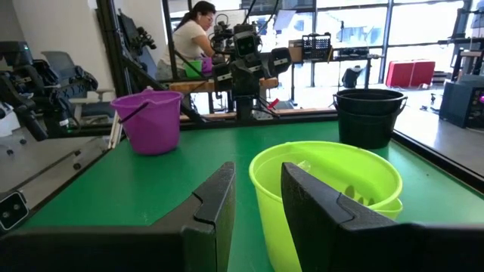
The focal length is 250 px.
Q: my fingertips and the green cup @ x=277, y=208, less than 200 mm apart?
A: Yes.
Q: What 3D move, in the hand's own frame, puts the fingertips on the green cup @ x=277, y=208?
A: 21 mm right, 79 mm down and 82 mm forward.
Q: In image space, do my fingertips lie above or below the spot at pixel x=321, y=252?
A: Above.
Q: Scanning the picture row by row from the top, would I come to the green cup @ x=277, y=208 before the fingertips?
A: No.
